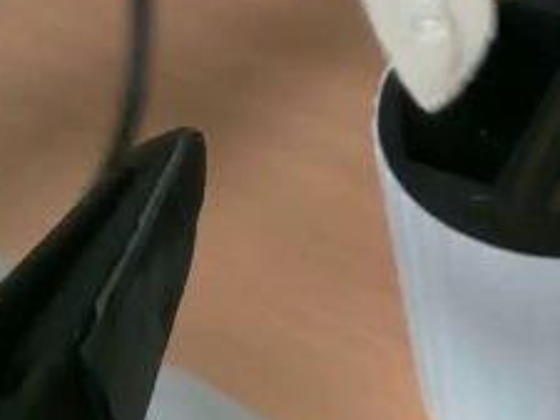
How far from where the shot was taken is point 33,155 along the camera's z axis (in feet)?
2.246

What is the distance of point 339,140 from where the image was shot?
602 mm

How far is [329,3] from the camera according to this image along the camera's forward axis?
718 millimetres

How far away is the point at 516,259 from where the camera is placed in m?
0.254

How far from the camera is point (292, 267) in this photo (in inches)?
21.13

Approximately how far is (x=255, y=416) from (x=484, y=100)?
0.816 feet

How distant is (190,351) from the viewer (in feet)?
1.696

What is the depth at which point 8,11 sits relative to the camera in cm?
84.1

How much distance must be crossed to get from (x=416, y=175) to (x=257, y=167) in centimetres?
30.8

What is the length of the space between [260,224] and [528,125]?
0.956 feet

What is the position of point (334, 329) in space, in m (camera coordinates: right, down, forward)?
(0.035, 0.073, 0.497)

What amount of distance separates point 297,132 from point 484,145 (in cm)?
31.8

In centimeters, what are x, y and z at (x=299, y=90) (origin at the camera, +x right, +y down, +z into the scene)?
(1.8, -9.5, 65.0)

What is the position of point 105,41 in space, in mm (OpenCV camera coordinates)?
(-150, -152, 765)

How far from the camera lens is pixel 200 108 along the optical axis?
66.4cm

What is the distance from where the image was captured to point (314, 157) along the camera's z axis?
23.52 inches

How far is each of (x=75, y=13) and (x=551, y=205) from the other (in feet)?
2.066
